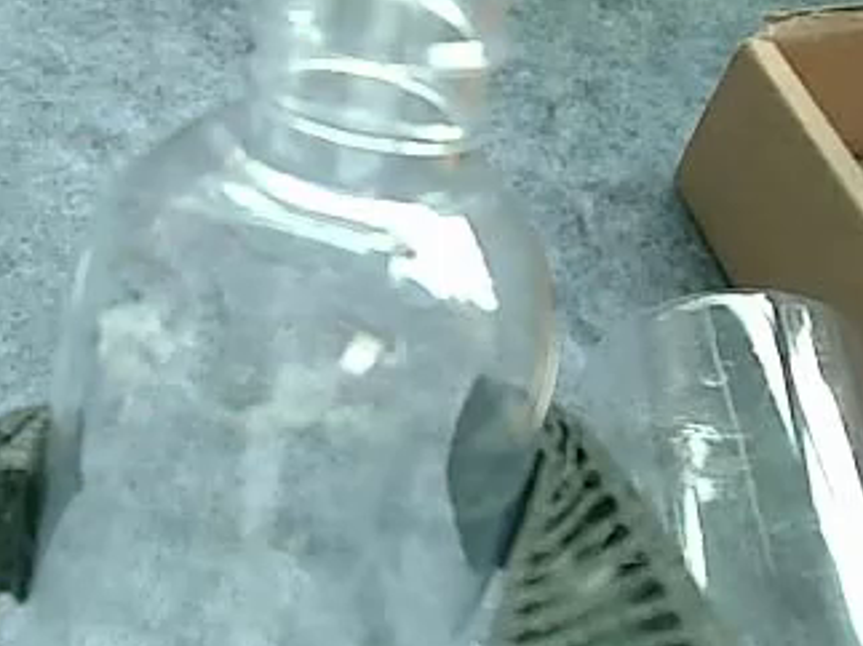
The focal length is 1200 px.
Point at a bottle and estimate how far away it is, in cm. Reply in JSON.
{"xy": [311, 345], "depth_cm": 12.9}
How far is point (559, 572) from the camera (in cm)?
12.3
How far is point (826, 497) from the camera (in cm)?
16.7
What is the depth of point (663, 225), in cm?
24.3
